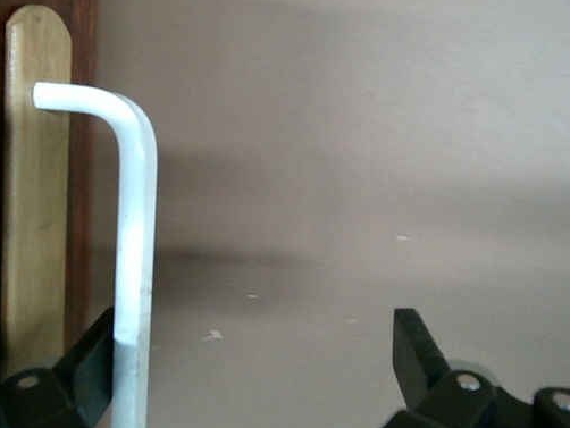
lateral gap from the fingertips to the white U-shaped handle: left by 3.6 cm
wrist cam up-down from the tool axis to the white U-shaped handle: up by 7.7 cm
vertical aim offset for the pale wooden strip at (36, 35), gripper frame: up by 10.5 cm
gripper lateral delta to the pale wooden strip: left by 6.9 cm
